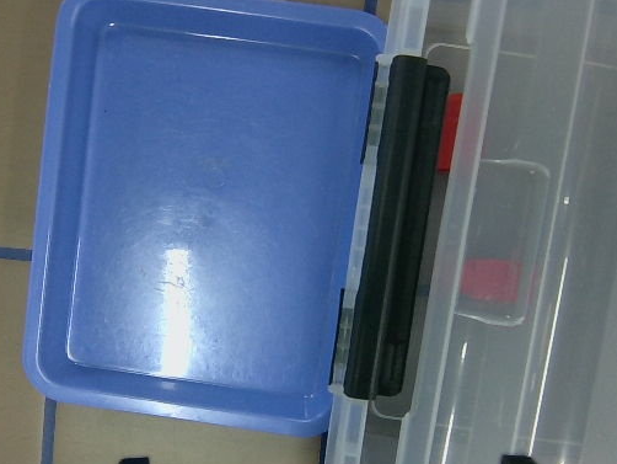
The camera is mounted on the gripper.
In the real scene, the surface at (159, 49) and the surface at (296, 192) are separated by 0.16 m, point to point.
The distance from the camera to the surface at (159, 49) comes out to 0.46 m.
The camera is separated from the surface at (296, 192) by 0.47 m.
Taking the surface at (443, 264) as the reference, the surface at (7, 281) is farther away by 0.17 m.
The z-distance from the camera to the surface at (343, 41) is 0.45 m.
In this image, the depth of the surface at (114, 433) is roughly 0.47 m.
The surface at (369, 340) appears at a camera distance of 0.30 m.
